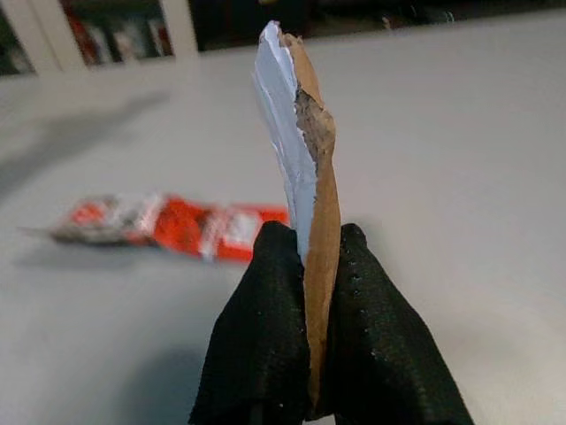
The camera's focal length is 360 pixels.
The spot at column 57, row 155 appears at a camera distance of 13 inches.
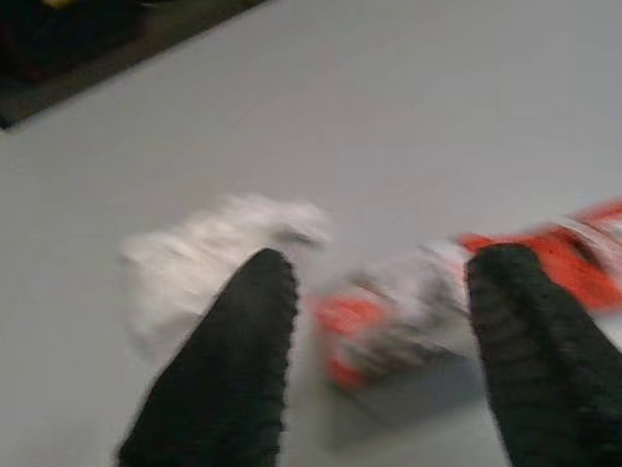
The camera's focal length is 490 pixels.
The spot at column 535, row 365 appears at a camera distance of 3 inches.
